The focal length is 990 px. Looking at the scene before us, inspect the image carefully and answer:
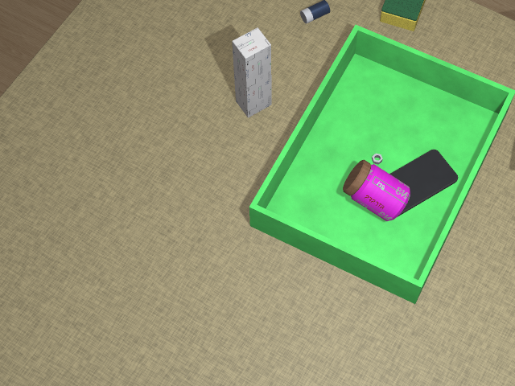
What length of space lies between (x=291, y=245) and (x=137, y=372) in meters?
0.325

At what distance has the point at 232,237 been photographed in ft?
5.419

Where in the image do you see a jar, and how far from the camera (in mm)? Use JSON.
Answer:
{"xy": [376, 190], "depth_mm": 1588}

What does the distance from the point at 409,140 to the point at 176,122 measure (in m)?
0.409

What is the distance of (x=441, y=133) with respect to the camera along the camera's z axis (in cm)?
173.1

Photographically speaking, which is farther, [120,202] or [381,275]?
[120,202]

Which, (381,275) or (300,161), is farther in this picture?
(300,161)

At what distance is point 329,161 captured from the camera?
170.9 cm

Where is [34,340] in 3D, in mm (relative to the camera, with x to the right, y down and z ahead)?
(-355, 234, 1578)

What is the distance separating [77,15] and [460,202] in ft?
2.598

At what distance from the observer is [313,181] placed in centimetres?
169.3

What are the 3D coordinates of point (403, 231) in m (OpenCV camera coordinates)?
(0.242, 0.063, 1.649)

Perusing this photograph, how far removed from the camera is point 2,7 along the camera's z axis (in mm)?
2987

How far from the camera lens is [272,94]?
1.774 m

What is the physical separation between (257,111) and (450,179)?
1.167ft

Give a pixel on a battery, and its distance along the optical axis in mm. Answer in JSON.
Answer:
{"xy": [315, 11], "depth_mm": 1823}

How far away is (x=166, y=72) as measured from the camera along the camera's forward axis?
5.896 ft

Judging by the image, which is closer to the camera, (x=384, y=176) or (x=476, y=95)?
(x=384, y=176)

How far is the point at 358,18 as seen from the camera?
184.4 cm
